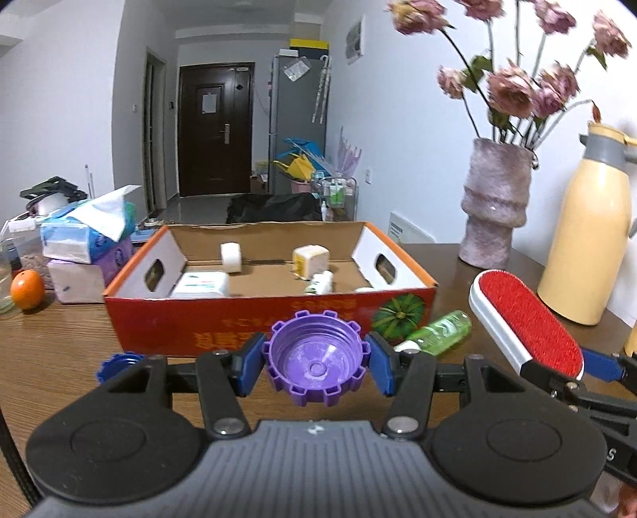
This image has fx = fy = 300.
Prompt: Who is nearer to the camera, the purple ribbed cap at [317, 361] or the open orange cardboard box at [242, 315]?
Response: purple ribbed cap

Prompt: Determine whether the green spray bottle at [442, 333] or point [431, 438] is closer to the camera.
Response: point [431, 438]

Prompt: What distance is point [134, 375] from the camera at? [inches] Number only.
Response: 3.1

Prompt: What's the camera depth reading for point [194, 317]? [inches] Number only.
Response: 9.7

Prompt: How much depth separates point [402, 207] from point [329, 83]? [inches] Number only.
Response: 43.9

